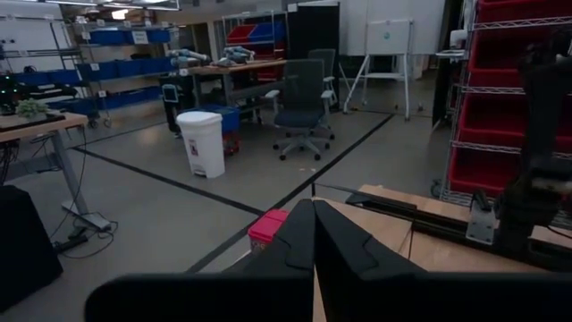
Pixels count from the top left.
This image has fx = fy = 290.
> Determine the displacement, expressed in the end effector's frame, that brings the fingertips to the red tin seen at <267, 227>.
Left 3.7 centimetres / down 14.8 centimetres / forward 22.3 centimetres
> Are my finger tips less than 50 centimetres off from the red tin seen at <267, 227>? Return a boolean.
True
